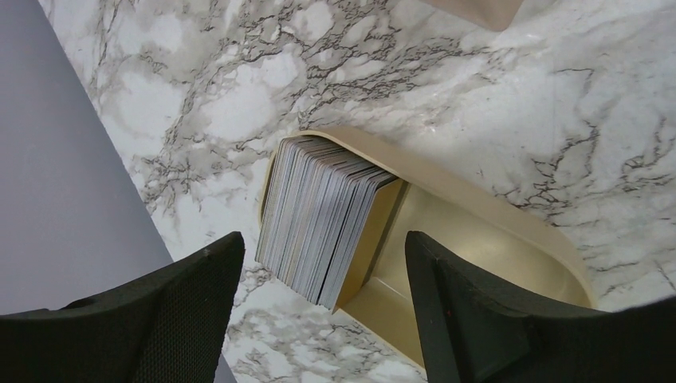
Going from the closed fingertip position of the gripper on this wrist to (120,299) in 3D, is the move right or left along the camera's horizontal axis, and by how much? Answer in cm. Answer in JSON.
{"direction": "left", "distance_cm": 4.2}

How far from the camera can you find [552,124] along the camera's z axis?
0.17 meters

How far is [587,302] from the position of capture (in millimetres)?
154

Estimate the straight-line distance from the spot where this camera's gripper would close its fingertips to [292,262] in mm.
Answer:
63

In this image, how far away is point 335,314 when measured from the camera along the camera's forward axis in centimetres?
28.1

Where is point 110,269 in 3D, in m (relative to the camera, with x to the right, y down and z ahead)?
(-0.254, 0.080, 0.376)

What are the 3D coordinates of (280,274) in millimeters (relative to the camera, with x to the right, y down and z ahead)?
(-38, 48, 212)

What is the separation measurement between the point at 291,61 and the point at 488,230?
0.17 metres

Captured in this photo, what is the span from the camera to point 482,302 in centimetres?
7.5

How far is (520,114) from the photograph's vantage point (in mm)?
176

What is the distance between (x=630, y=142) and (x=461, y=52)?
9.0 centimetres

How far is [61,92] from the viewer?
40.0cm

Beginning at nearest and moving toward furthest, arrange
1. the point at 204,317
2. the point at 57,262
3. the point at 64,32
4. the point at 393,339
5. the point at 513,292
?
1. the point at 513,292
2. the point at 204,317
3. the point at 393,339
4. the point at 57,262
5. the point at 64,32

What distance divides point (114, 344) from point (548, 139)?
0.19 meters

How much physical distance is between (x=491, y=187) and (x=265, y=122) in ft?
0.55

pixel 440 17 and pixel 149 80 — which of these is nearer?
pixel 440 17

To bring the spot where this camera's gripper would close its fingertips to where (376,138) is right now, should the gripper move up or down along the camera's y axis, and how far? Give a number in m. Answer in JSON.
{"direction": "up", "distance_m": 0.055}

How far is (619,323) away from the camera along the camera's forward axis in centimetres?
4.1

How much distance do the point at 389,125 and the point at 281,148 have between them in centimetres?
7.0

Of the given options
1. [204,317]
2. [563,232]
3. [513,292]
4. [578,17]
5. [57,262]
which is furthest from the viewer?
[57,262]

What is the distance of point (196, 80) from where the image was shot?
11.44 inches

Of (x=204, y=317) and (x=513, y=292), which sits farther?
(x=204, y=317)

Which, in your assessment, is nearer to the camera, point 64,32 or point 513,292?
point 513,292

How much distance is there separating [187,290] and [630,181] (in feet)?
0.63

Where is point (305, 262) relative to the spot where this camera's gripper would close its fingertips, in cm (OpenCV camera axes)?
(-1.3, 2.0, 5.0)

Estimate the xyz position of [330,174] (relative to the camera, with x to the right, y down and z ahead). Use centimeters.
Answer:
(-0.5, -1.1, 17.4)

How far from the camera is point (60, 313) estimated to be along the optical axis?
6.0 cm
